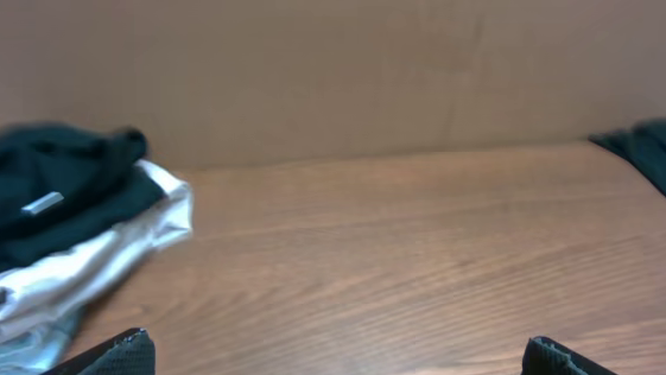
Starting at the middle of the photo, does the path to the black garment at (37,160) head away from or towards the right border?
Away from.
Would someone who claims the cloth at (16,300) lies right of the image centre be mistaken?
Yes.
